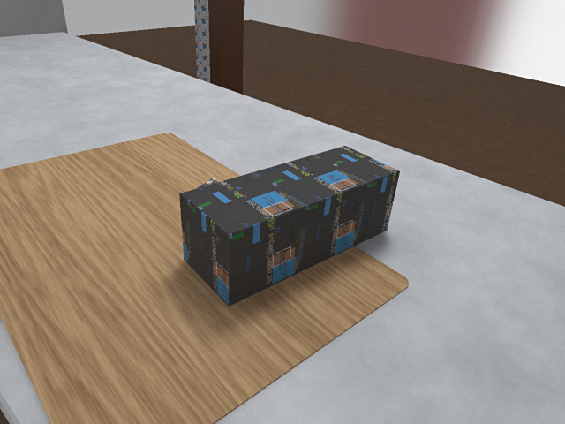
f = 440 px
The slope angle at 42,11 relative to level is 90 degrees.
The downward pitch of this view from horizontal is 31 degrees.
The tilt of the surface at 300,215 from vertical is 0 degrees.
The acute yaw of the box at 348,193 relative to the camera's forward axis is 49 degrees.
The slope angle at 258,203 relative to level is 0 degrees.
